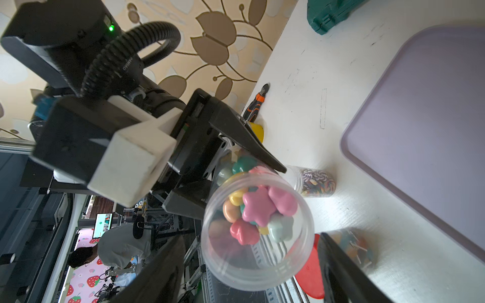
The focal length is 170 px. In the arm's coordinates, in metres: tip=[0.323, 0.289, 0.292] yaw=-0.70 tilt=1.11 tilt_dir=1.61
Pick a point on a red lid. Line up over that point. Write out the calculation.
Red lid: at (309, 276)
Going straight down, the gripper lands at: (269, 240)
Error right in the image ≈ -0.078 m (measured parallel to the ground, though from here the point appears right of the landing spot)
Error up in the image ≈ -0.072 m
Image right, in the arm's axes = (cos(yaw), sin(yaw)) = (cos(-0.70), sin(-0.70)) = (0.765, -0.644)
Image up, in the arm's axes = (-sin(yaw), cos(yaw)) = (0.644, 0.765)
Move = error right × image right + error up × image up = -0.078 × (0.765, -0.644) + (-0.072) × (0.644, 0.765) = (-0.106, -0.005) m
Goal = tip + move = (0.323, 0.289) + (-0.106, -0.005) = (0.217, 0.284) m
Distance to move = √((-0.106)² + (-0.005)²) = 0.106 m
Lined up before moving (within 0.02 m)? 0.106 ≥ 0.02, so no
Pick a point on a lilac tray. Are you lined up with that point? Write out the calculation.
Lilac tray: at (413, 138)
Going straight down, the gripper lands at: (269, 240)
Error right in the image ≈ 0.036 m
Error up in the image ≈ 0.105 m
Image right, in the arm's axes = (cos(yaw), sin(yaw)) = (cos(-0.70), sin(-0.70)) = (0.765, -0.644)
Image up, in the arm's axes = (-sin(yaw), cos(yaw)) = (0.644, 0.765)
Move = error right × image right + error up × image up = 0.036 × (0.765, -0.644) + 0.105 × (0.644, 0.765) = (0.095, 0.057) m
Goal = tip + move = (0.323, 0.289) + (0.095, 0.057) = (0.418, 0.346) m
Distance to move = √(0.095² + 0.057²) = 0.111 m
Lined up (within 0.02 m)? 0.111 ≥ 0.02, so no
